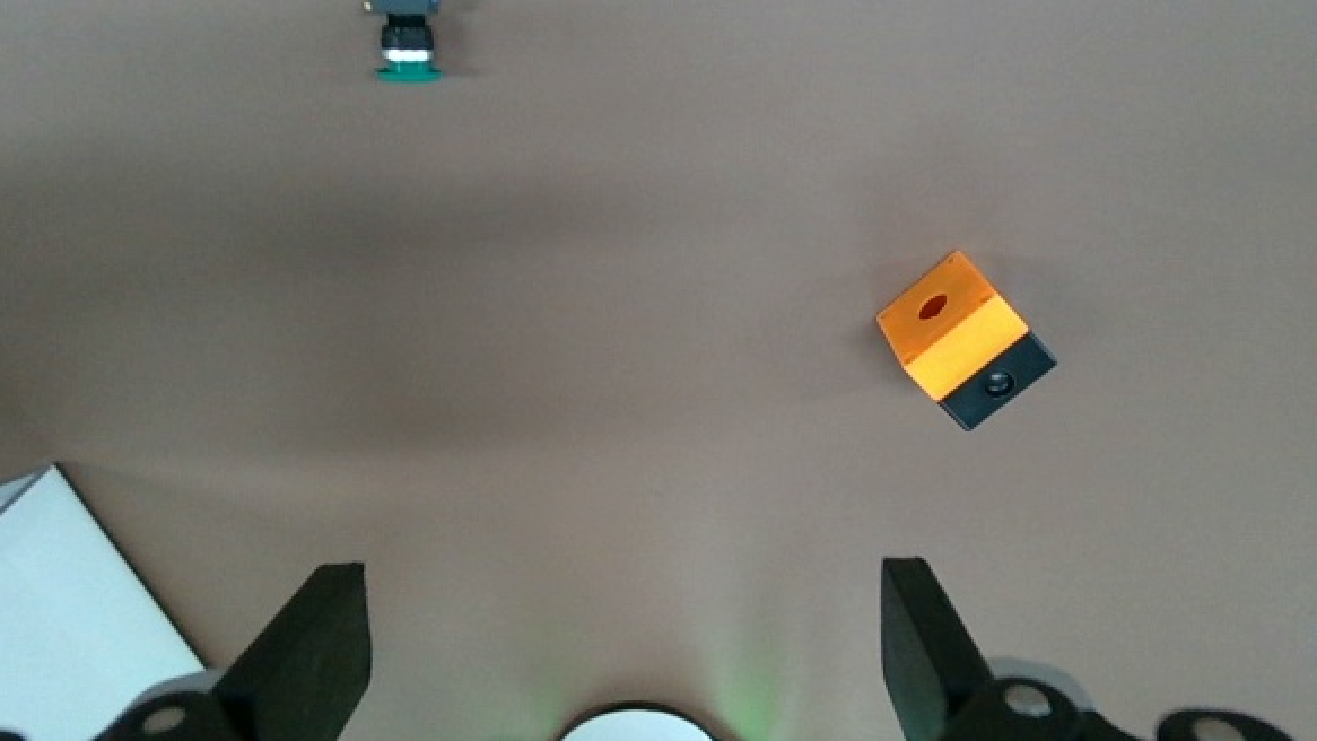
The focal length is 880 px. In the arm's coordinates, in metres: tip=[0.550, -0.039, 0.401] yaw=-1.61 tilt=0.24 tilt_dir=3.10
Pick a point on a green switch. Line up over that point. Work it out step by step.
Green switch: at (410, 7)
Going straight down, the gripper lands at: (658, 122)
Gap right in the picture ≈ -0.138 m
Gap up in the picture ≈ 0.075 m
Picture right, in the arm's axes = (cos(yaw), sin(yaw)) = (cos(-1.61), sin(-1.61)) = (-0.039, -0.999)
Picture up, in the arm's axes = (-sin(yaw), cos(yaw)) = (0.999, -0.039)
Move = gap right × picture right + gap up × picture up = -0.138 × (-0.039, -0.999) + 0.075 × (0.999, -0.039) = (0.080, 0.135) m
Goal = tip + move = (0.550, -0.039) + (0.080, 0.135) = (0.630, 0.096) m
Distance to move = √(0.080² + 0.135²) = 0.157 m
Lined up to begin with (within 0.02 m)? 0.157 ≥ 0.02, so no
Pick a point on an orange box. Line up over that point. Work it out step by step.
Orange box: at (961, 337)
Going straight down, the gripper lands at: (658, 122)
Gap right in the picture ≈ 0.180 m
Gap up in the picture ≈ -0.117 m
Picture right, in the arm's axes = (cos(yaw), sin(yaw)) = (cos(-1.61), sin(-1.61)) = (-0.039, -0.999)
Picture up, in the arm's axes = (-sin(yaw), cos(yaw)) = (0.999, -0.039)
Move = gap right × picture right + gap up × picture up = 0.180 × (-0.039, -0.999) + (-0.117) × (0.999, -0.039) = (-0.124, -0.175) m
Goal = tip + move = (0.550, -0.039) + (-0.124, -0.175) = (0.426, -0.214) m
Distance to move = √((-0.124)² + (-0.175)²) = 0.214 m
Lined up to begin with (within 0.02 m)? 0.214 ≥ 0.02, so no
